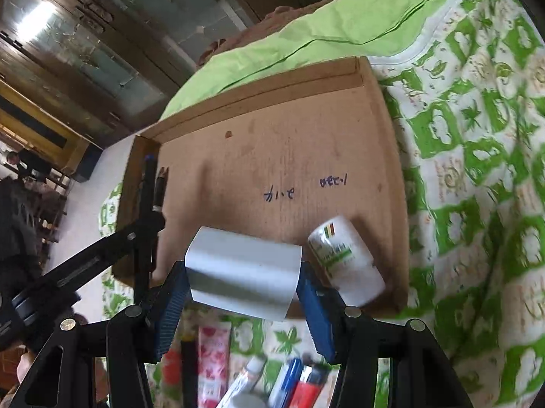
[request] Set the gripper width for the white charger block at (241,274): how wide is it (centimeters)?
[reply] 5.6 centimetres
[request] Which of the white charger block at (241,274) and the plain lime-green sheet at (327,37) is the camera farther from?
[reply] The plain lime-green sheet
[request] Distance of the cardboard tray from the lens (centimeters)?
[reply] 21.2 centimetres
